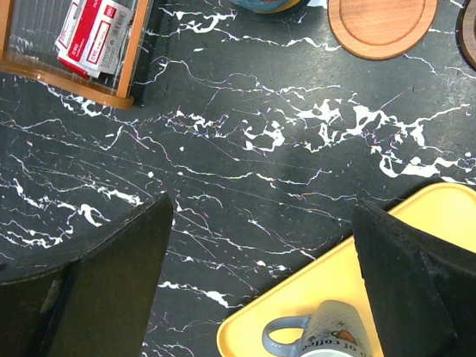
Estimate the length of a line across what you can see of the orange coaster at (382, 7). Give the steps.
Physical size ≈ 8.8 cm
Edge pixels: (329, 6), (436, 6)
Apparent size = 436 - 329 = 107 px
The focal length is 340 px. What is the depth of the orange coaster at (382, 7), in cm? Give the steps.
Depth = focal length * physical size / apparent size = 340 * 8.8 / 107 = 28.0 cm
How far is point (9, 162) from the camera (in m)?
0.414
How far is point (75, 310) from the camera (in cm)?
7.5
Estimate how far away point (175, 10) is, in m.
0.335
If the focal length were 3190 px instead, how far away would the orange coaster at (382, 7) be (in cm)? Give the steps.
Depth = focal length * physical size / apparent size = 3190 * 8.8 / 107 = 262.4 cm
